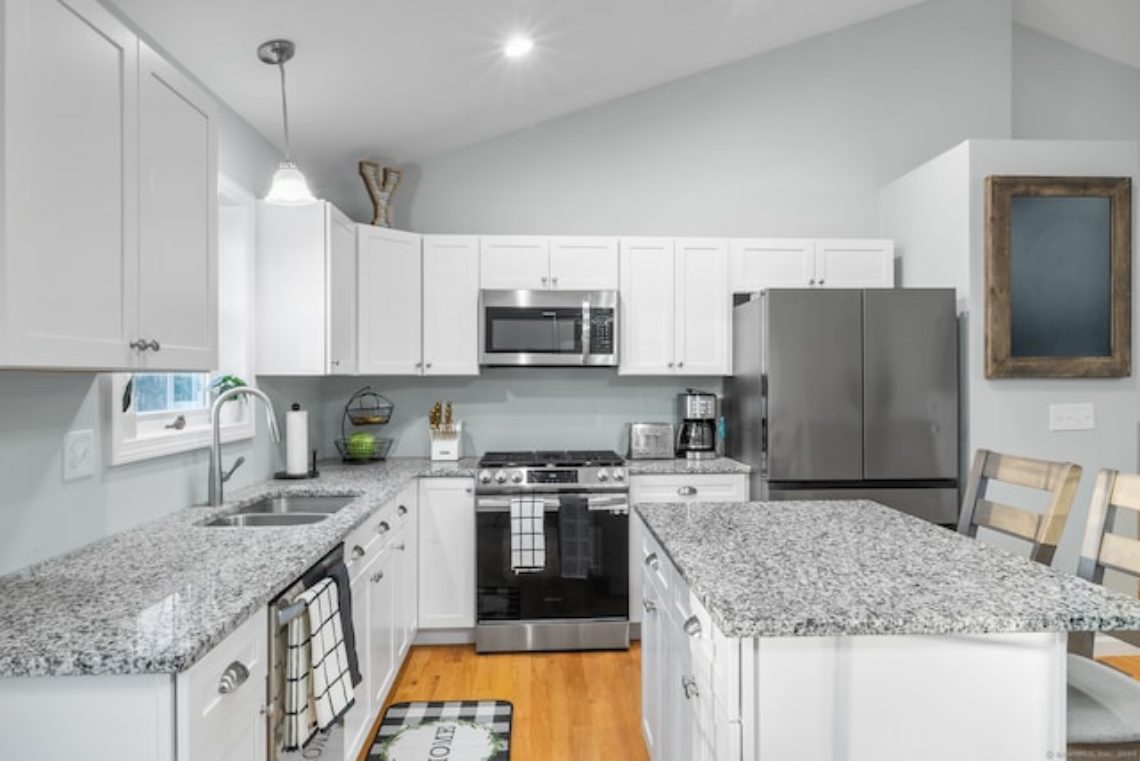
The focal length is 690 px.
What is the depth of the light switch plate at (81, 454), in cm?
184.9
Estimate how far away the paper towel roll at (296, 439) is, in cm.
311.1
